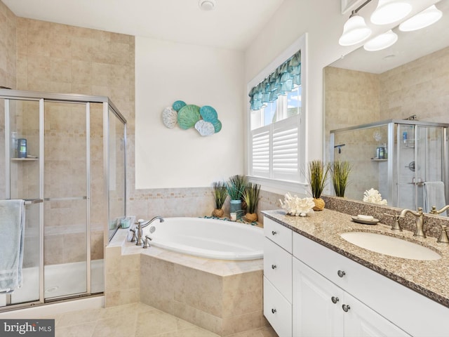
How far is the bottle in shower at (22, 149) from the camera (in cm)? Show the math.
Edge pixels: (22, 138), (22, 158)
Real size ≈ 17.8 cm
Apparent size = 158 − 138 = 20 px
Focal length ≈ 230 px
Depth = focal length × real size / apparent size = 230 × 17.8 / 20 = 204.7 cm
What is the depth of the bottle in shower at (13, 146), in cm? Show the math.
Edge pixels: (14, 131), (14, 157)
Real size ≈ 23.0 cm
Apparent size = 157 − 131 = 26 px
Depth = focal length × real size / apparent size = 230 × 23.0 / 26 = 203.5 cm
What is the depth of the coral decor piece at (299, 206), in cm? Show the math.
Edge pixels: (279, 199), (314, 206)
Real size ≈ 23.9 cm
Apparent size = √((314 − 279)² + (206 − 199)²) = 36 px
Depth = focal length × real size / apparent size = 230 × 23.9 / 36 = 152.7 cm
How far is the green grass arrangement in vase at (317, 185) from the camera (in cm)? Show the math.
Edge pixels: (318, 159), (318, 211)
Real size ≈ 38.8 cm
Apparent size = 211 − 159 = 52 px
Depth = focal length × real size / apparent size = 230 × 38.8 / 52 = 171.6 cm
